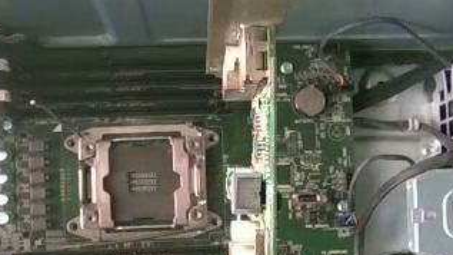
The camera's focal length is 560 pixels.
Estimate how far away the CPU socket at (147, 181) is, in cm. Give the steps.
Real span ≈ 8.2 cm
Edge pixels: (80, 184), (204, 180)
Span in the image = sqrt((204 - 80)^2 + (184 - 180)^2) = 124 px
Distance from the camera = focal length * real span / span in the image = 560 * 8.2 / 124 = 37.0 cm
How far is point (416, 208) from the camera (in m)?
0.30
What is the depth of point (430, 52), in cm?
37.3
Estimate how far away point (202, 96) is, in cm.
37.6
